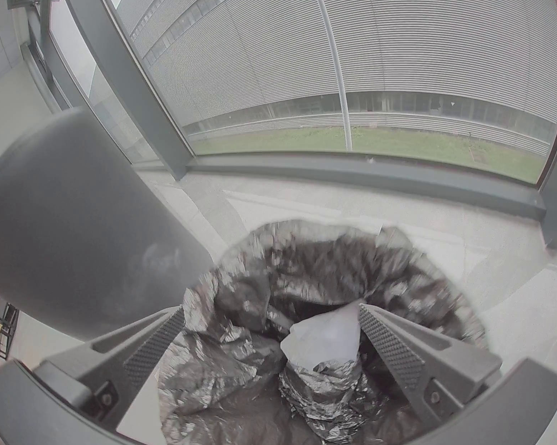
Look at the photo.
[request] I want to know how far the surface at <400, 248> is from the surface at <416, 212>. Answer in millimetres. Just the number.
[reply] 364
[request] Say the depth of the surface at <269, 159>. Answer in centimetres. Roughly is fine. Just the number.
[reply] 65
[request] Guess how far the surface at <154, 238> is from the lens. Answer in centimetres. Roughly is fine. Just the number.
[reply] 24
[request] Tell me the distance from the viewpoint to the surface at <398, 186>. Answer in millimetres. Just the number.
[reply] 430
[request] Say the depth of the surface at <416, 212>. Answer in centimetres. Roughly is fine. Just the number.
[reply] 39
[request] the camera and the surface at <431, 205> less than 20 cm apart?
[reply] No
